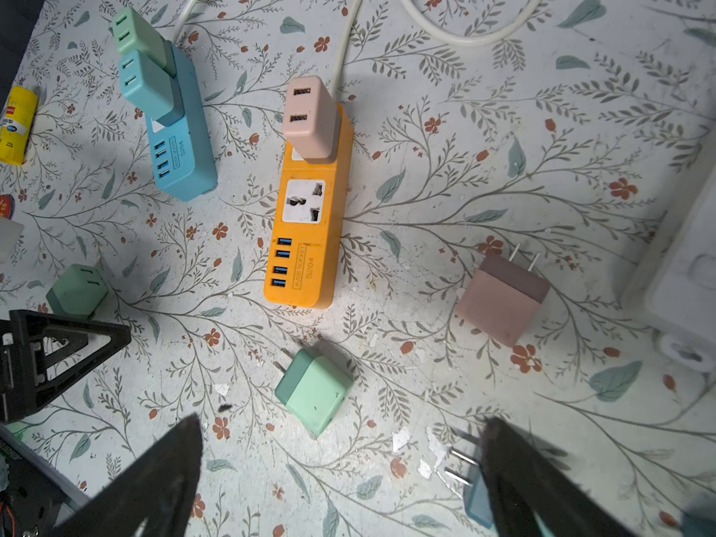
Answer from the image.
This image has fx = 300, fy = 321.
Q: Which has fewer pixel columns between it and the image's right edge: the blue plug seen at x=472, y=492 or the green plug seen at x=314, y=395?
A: The blue plug.
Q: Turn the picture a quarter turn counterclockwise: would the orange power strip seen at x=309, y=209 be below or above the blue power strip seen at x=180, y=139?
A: Above.
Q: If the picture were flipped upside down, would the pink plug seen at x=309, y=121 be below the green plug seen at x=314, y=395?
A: Yes.
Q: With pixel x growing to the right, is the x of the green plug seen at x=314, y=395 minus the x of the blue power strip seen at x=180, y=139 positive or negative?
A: Positive.
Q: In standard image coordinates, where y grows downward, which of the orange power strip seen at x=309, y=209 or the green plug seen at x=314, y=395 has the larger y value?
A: The green plug.
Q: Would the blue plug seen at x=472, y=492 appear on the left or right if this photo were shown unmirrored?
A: Right.
